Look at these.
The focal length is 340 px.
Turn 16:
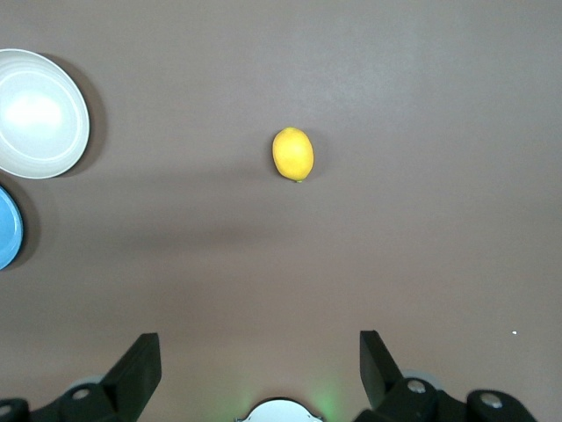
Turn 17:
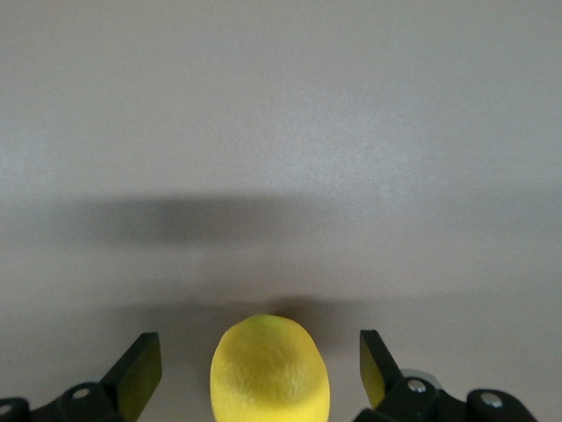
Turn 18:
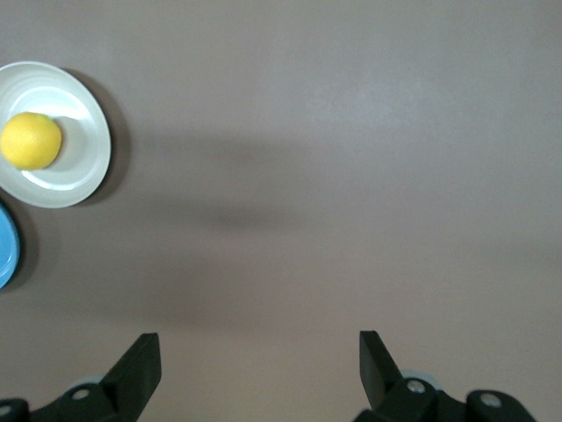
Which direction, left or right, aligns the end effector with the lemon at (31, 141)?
left
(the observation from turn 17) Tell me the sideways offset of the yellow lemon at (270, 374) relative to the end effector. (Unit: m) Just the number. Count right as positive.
0.005
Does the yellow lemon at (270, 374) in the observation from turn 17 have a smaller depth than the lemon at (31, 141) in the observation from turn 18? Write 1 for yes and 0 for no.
1
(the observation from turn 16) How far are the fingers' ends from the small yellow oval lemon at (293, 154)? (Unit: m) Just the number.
0.377
